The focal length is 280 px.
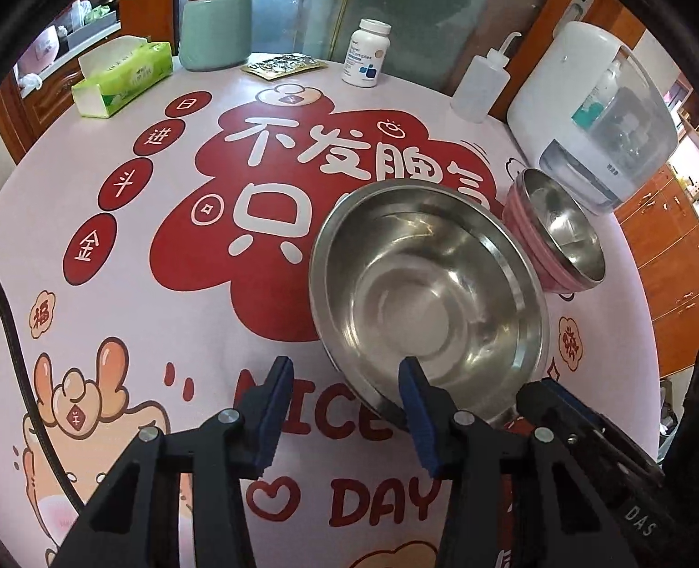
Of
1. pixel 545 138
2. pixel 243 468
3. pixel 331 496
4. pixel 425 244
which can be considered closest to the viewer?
pixel 243 468

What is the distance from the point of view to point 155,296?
0.147 meters

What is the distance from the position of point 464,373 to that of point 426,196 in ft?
0.381

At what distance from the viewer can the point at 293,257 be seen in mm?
181

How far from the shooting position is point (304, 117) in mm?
254

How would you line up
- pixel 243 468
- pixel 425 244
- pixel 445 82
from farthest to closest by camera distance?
pixel 445 82 → pixel 425 244 → pixel 243 468

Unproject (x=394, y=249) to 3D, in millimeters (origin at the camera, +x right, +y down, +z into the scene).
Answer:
(29, -22, 181)

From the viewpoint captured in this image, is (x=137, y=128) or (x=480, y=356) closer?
(x=480, y=356)

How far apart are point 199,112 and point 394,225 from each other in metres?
0.250

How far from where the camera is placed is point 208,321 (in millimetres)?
150

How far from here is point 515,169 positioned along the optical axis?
320 mm

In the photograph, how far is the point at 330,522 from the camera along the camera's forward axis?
0.378 feet

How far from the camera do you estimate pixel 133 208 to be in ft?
0.548

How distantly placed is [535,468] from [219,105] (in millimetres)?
370

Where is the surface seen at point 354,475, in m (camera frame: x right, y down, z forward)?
(0.004, 0.108, 0.132)

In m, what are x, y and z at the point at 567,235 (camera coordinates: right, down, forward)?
(0.217, -0.050, 0.212)

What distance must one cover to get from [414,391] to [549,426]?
7.6 centimetres

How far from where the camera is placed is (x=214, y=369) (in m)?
0.140

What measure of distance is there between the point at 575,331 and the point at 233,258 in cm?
32.8

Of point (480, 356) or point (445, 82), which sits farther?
point (445, 82)

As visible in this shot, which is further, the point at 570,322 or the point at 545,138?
the point at 545,138

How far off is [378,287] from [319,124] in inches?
7.41

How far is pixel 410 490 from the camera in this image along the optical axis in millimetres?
133
